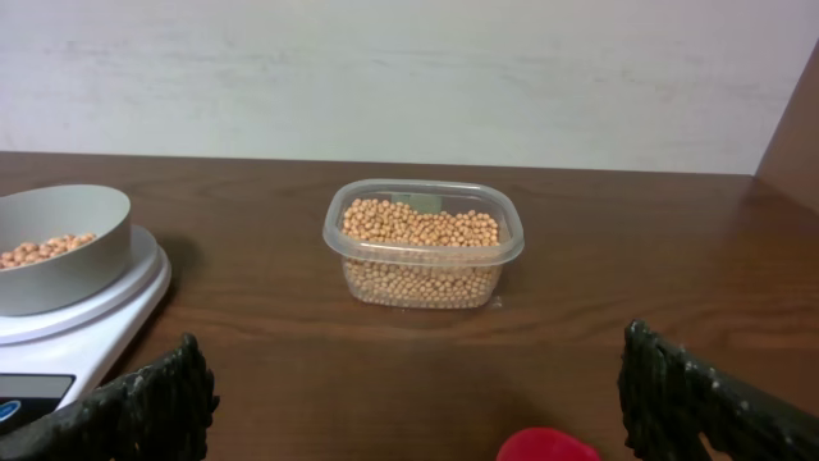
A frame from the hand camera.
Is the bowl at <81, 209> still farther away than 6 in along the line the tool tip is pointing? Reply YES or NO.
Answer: YES
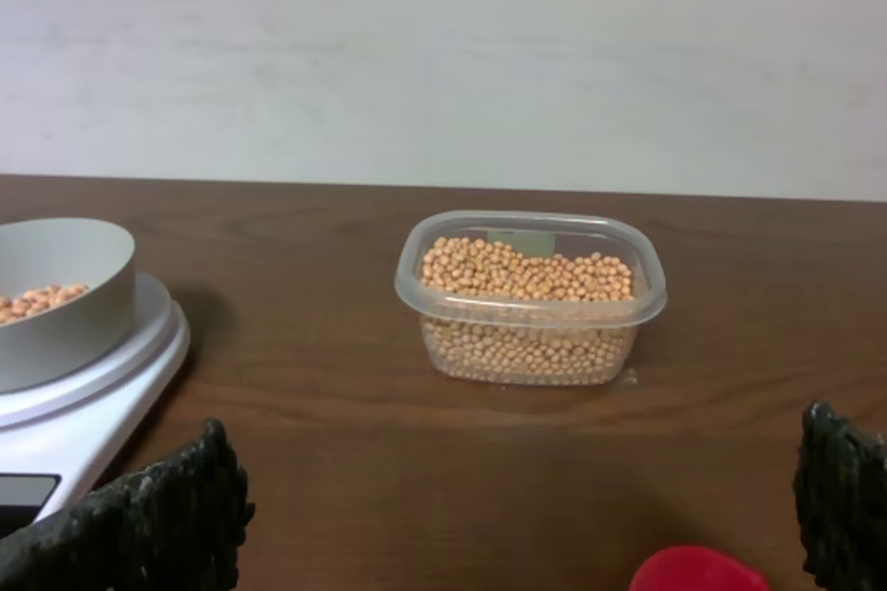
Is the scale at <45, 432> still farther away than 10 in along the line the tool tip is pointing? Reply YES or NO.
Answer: NO
